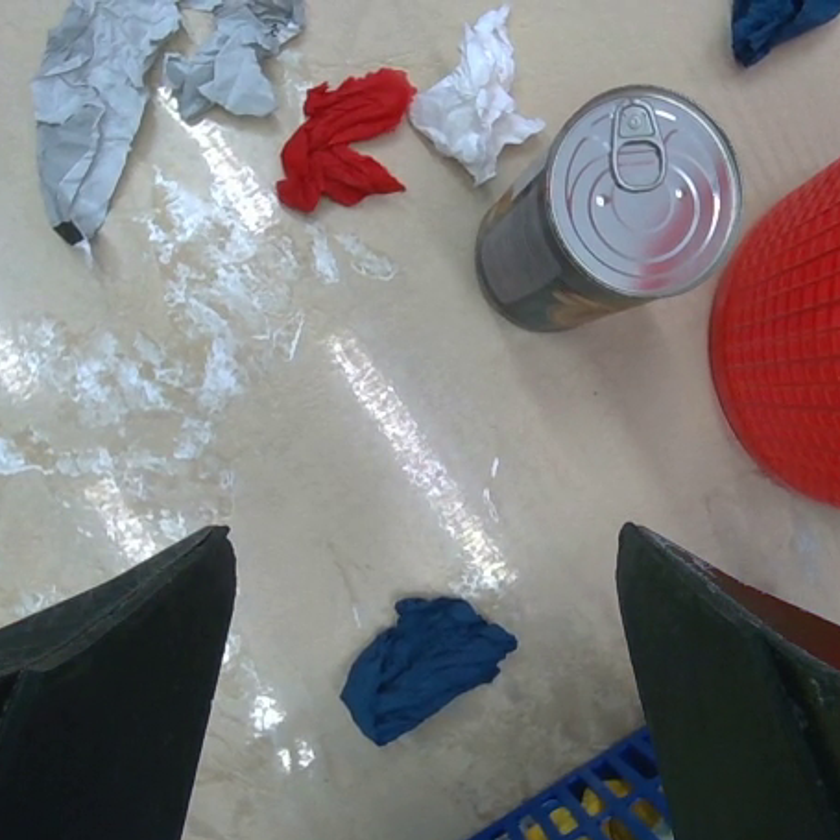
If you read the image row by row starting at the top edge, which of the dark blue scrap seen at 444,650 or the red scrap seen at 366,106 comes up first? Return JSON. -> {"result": "the red scrap"}
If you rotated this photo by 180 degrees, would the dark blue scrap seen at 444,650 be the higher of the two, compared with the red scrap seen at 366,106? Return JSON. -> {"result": "yes"}
